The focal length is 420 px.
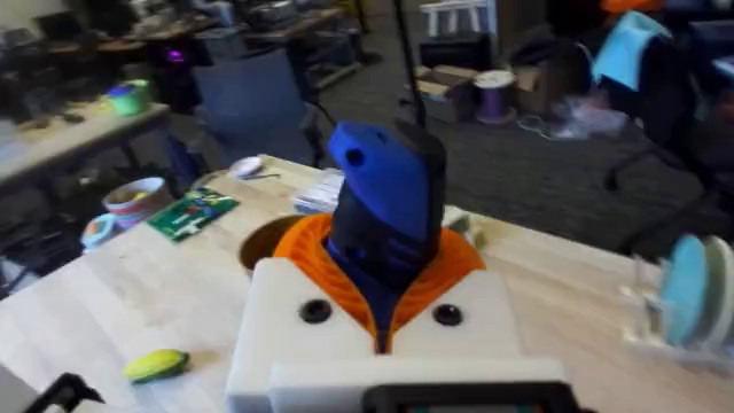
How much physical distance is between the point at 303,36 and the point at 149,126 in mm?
2717

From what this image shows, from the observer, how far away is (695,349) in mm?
443

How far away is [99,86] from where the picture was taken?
445.5 centimetres

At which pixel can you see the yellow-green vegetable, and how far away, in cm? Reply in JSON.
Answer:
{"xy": [157, 366], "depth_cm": 55.7}

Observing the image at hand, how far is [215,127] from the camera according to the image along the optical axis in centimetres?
200.0

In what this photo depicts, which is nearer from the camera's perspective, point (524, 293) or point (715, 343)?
point (715, 343)

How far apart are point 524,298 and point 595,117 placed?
2682mm

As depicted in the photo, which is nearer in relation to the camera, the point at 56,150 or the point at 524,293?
the point at 524,293

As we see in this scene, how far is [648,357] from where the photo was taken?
0.477 meters

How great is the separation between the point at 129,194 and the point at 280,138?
3.004 ft

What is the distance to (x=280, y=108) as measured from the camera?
1.952m

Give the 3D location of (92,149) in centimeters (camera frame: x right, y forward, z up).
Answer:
(-129.0, 194.0, 23.7)

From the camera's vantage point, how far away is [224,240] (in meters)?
0.826

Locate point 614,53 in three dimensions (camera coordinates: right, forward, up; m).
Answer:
(0.910, 1.573, 0.554)

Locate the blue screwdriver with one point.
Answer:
(383, 188)

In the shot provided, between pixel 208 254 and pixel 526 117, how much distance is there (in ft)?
9.533

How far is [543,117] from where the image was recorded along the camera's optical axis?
3.138 m

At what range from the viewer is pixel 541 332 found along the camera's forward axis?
528 mm
